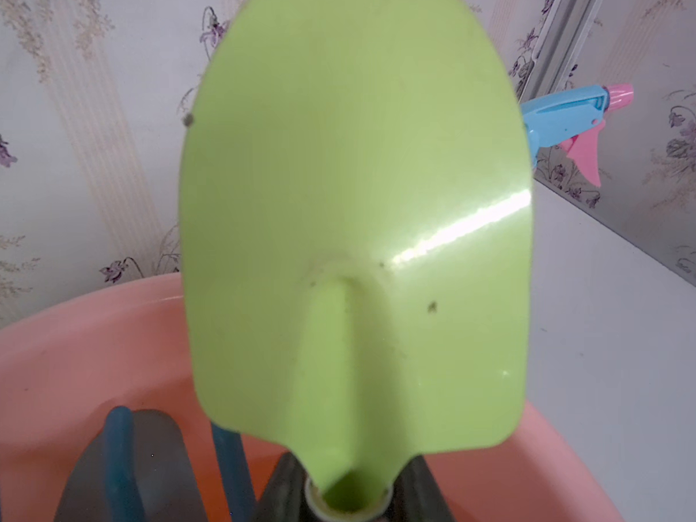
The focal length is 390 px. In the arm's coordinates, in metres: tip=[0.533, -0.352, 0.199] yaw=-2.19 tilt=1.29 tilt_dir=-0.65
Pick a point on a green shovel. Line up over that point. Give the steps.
Green shovel: pixel (357, 180)
Where the gripper would land: (356, 469)
Error right in the image ≈ -0.006 m
Error up in the image ≈ 0.024 m
Image right, in the arm's axes = (cos(yaw), sin(yaw)) = (cos(-2.19), sin(-2.19)) = (-0.580, -0.814)
Image up, in the arm's axes = (-sin(yaw), cos(yaw)) = (0.814, -0.580)
Move = error right × image right + error up × image up = -0.006 × (-0.580, -0.814) + 0.024 × (0.814, -0.580) = (0.023, -0.009) m
Target = tip + move = (0.533, -0.352) + (0.023, -0.009) = (0.556, -0.361) m
Distance to move = √(0.023² + (-0.009)²) = 0.025 m
Lined up already (within 0.02 m)? 0.025 ≥ 0.02, so no
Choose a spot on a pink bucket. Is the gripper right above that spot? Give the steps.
Pink bucket: pixel (23, 394)
Where the gripper would land: (356, 469)
Error right in the image ≈ -0.099 m
Error up in the image ≈ 0.023 m
Image right, in the arm's axes = (cos(yaw), sin(yaw)) = (cos(-2.19), sin(-2.19)) = (-0.580, -0.814)
Image up, in the arm's axes = (-sin(yaw), cos(yaw)) = (0.814, -0.580)
Move = error right × image right + error up × image up = -0.099 × (-0.580, -0.814) + 0.023 × (0.814, -0.580) = (0.076, 0.067) m
Target = tip + move = (0.533, -0.352) + (0.076, 0.067) = (0.609, -0.285) m
Distance to move = √(0.076² + 0.067²) = 0.101 m
Lined up (within 0.02 m)? 0.101 ≥ 0.02, so no
